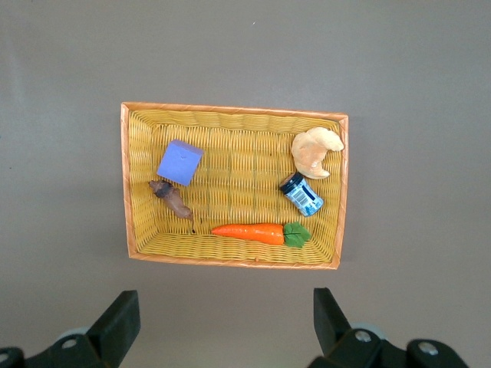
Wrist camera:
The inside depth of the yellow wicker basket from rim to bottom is 6.4cm.
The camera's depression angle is 82°.
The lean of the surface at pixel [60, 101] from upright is 90°.
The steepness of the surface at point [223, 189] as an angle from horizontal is 1°.
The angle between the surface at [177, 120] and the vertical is 25°.
